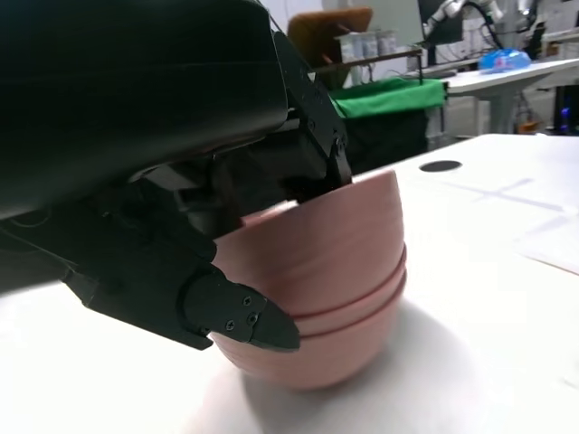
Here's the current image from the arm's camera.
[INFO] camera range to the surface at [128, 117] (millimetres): 61
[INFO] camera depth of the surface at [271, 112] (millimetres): 83
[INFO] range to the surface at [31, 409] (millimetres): 220
